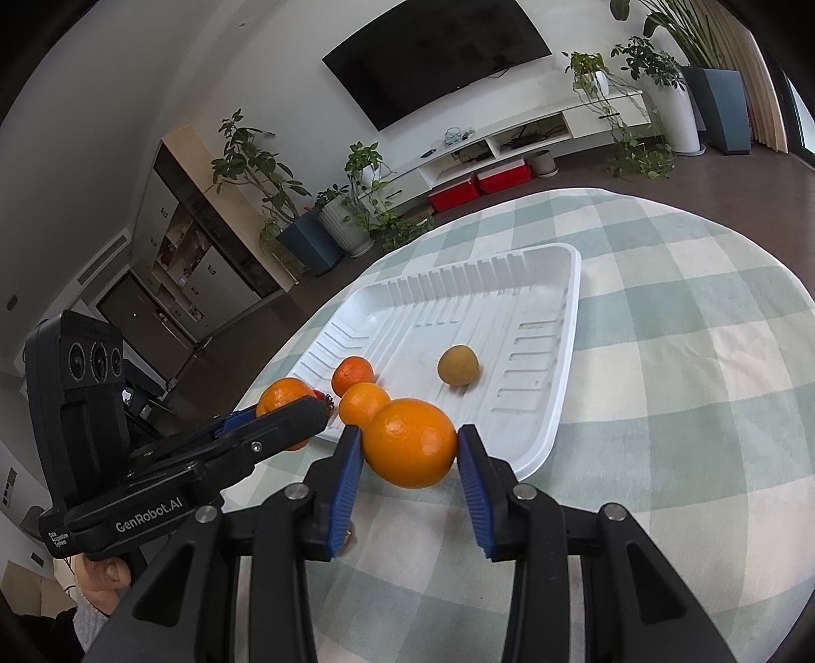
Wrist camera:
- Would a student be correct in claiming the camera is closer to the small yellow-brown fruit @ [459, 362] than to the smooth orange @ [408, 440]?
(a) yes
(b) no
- b
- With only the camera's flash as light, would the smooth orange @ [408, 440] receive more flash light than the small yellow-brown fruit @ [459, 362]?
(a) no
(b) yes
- b
